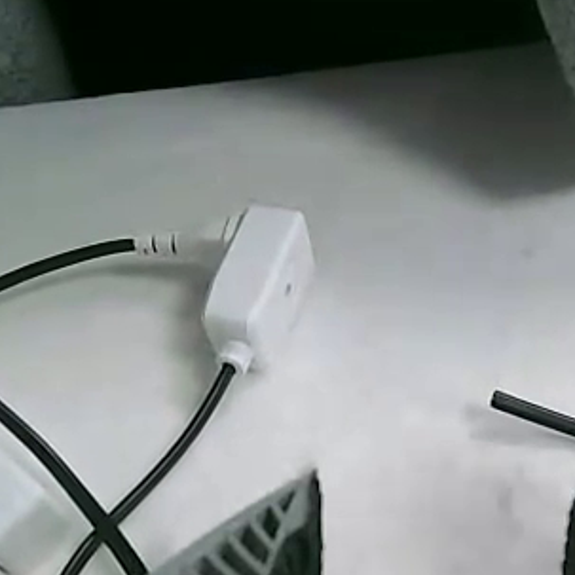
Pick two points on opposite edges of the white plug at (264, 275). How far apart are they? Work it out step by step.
Physical size ≈ 5.0 cm
Endpoints: (229, 362), (291, 211)
Size in pixels = √((291 − 229)² + (362 − 211)²) = 163 px
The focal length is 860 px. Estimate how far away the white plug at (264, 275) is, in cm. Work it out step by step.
Distance = focal length × physical size ÷ size in pixels = 860 × 5.0 ÷ 163 = 26.4 cm
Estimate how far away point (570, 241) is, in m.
0.284
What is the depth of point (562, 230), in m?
0.287
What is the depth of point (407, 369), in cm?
25.8
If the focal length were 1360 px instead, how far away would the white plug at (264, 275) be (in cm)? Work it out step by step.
Distance = focal length × physical size ÷ size in pixels = 1360 × 5.0 ÷ 163 = 41.7 cm
